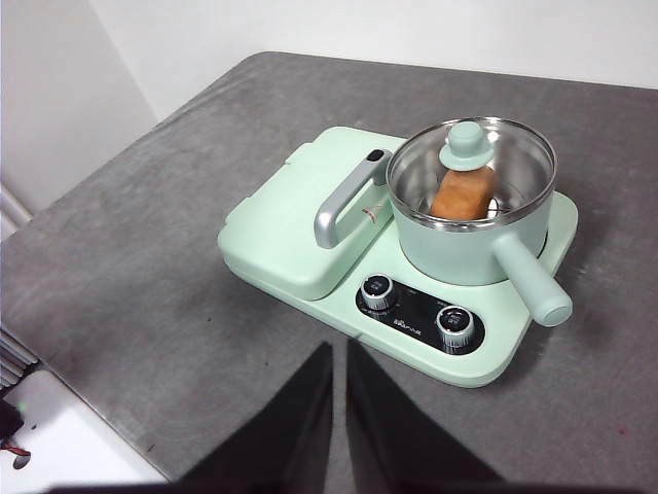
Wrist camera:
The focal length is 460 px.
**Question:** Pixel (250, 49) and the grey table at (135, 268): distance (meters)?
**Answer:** 0.697 meters

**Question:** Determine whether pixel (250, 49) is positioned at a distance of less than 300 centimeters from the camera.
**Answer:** yes

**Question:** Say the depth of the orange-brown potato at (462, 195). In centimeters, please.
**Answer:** 44.3 centimeters

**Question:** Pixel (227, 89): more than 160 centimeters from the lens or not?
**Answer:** no

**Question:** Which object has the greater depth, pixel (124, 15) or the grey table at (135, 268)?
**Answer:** pixel (124, 15)

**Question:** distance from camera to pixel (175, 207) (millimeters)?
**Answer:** 773 millimeters

